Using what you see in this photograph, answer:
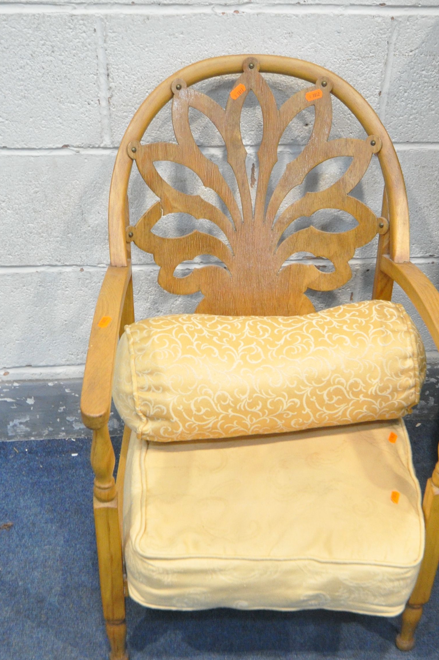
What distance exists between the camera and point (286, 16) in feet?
5.12

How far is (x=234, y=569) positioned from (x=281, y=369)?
0.34 metres

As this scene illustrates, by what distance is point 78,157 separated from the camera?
1669 mm

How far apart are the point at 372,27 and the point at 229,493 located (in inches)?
35.9

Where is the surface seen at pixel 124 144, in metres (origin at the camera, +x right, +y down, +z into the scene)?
(-0.16, -0.32, 1.48)

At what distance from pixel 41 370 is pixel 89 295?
237mm

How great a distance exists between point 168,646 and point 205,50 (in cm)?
113

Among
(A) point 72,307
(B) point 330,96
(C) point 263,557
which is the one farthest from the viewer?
(A) point 72,307

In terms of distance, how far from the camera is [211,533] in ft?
4.03

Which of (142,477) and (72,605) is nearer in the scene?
(142,477)

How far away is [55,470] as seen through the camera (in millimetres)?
1896

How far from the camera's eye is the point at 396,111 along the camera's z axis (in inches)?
65.1

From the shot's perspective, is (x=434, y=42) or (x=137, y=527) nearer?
(x=137, y=527)

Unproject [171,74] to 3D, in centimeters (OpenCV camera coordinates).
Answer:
(-9, -47, 158)

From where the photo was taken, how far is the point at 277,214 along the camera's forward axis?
1633 mm

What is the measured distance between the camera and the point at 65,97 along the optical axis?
1.61 meters

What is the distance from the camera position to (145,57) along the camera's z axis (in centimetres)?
158

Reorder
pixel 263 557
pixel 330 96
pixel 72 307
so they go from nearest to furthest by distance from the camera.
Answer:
1. pixel 263 557
2. pixel 330 96
3. pixel 72 307

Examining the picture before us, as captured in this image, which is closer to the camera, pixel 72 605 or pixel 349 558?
pixel 349 558

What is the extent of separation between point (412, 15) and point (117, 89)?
0.57 metres

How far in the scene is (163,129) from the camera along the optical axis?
164cm

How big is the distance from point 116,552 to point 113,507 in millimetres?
97

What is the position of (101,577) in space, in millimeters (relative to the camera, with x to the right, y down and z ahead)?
(-197, 409, 1306)
